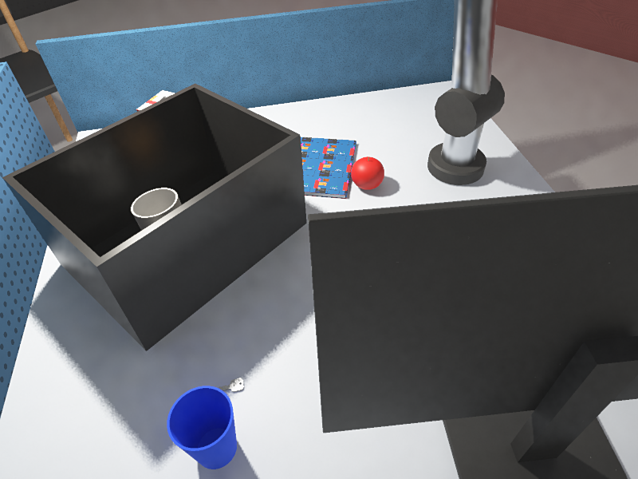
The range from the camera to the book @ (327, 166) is 43.0in.
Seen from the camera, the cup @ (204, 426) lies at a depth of 26.3in.
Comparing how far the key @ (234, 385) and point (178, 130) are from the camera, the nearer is the key @ (234, 385).
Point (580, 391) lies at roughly 18.8in from the camera.
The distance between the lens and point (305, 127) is 48.5in.
